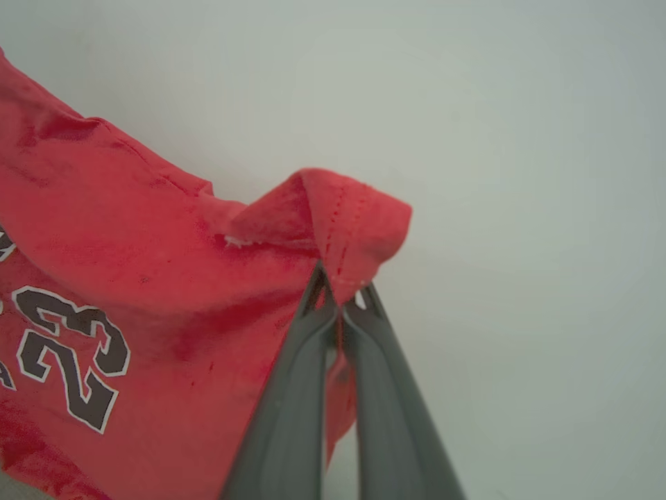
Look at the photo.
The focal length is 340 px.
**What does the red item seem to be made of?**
It seems to be made of soft fabric.

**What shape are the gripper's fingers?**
They are long and tapered, narrowing toward the tips.

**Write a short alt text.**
A gripper pinches part of a red garment with dark, white-outlined lettering against a pale surface.

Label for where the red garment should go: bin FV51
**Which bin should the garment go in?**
The garment should go in bin FV51.

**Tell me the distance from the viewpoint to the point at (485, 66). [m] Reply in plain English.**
0.242 m or so.

